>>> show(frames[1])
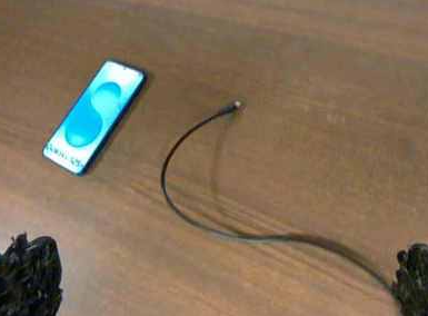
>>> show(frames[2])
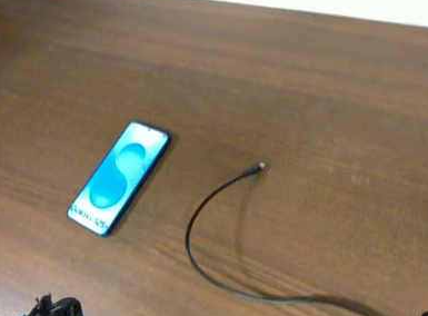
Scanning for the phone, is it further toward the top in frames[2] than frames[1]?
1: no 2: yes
1
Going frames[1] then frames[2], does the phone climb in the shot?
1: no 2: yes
1
